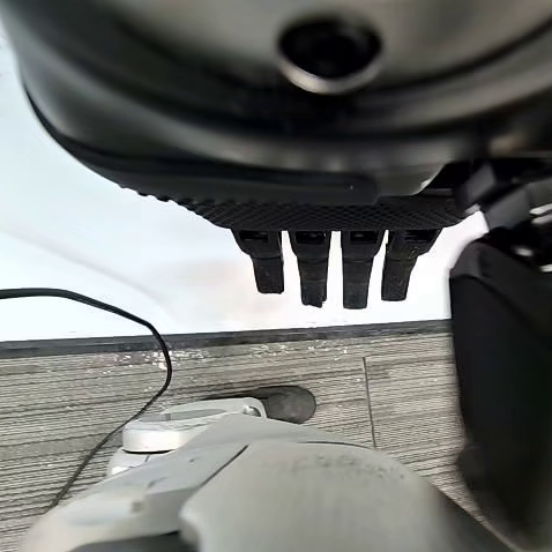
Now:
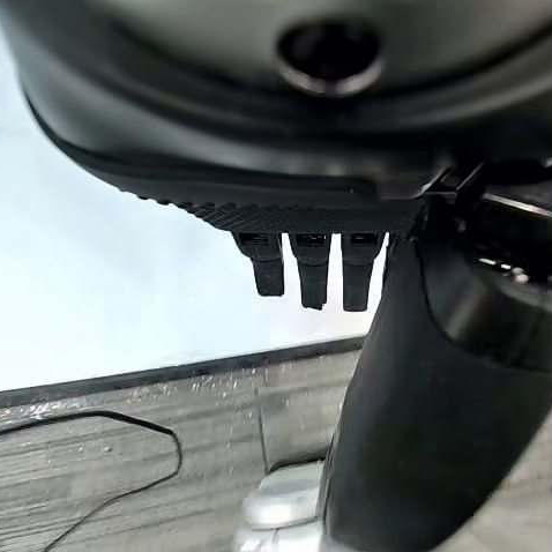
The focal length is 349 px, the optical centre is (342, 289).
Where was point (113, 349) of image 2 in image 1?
[280, 310]
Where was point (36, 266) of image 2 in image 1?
hidden
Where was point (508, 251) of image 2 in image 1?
on the gripper
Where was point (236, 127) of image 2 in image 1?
on the gripper
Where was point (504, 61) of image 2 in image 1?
on the gripper
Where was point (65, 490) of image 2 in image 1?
hidden
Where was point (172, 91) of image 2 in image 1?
on the gripper
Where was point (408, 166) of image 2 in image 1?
on the gripper
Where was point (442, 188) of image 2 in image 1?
on the gripper
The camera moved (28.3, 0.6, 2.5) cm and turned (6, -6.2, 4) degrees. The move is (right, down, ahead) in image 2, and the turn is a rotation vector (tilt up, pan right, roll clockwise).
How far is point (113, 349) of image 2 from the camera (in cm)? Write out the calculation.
Same point in image 1: (280, 310)
Lens distortion: small
Corrected for the turn = (280, 310) rotated by (-6, 6.2, -4) degrees = (321, 350)
Parallax in x = 321 - 113 = 208 px
Pixels from centre = 321 - 342 = -21 px
Depth = (focal length * move right - pixels from centre * move ahead) / parallax = (349 * 28.3 - (-21) * 2.5) / 208 = (9876.7 - (-52.5)) / 208 = 9929.2 / 208 = 47.7 cm
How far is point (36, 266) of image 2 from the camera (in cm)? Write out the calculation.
Same point in image 1: hidden, so can't triangulate
Depth by eye: about 30.5 cm
